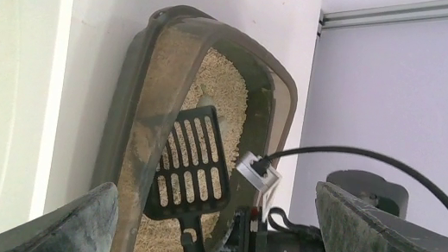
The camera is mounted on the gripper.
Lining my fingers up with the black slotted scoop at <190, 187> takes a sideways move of 0.03 m left.
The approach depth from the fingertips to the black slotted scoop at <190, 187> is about 0.12 m.
